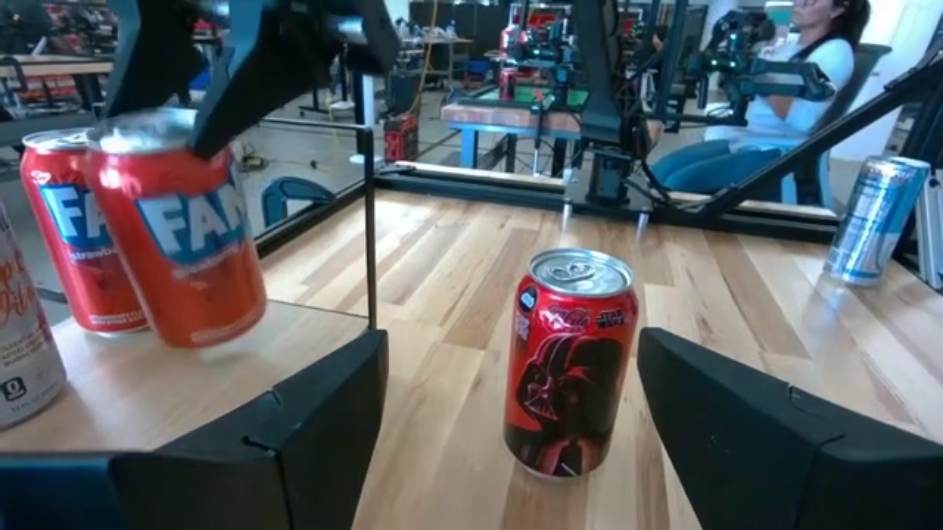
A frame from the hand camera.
Query: With respect to the gripper, is the red Coca-Cola can located at (575, 301) located on the left or on the right?
(A) right
(B) left
Result: A
Query: With respect to the gripper, is the silver lid located at (578, 271) located on the left or on the right?
(A) left
(B) right
Result: B
Query: With respect to the gripper, is the white Celsius-labelled can located at (31, 361) located on the left or on the right?
(A) right
(B) left
Result: B
Query: Determine the axial distance between the fingertips and the red Coca-Cola can located at (575, 301).
(A) 113.3 cm
(B) 24.2 cm
(C) 52.3 cm
(D) 11.2 cm
Result: D
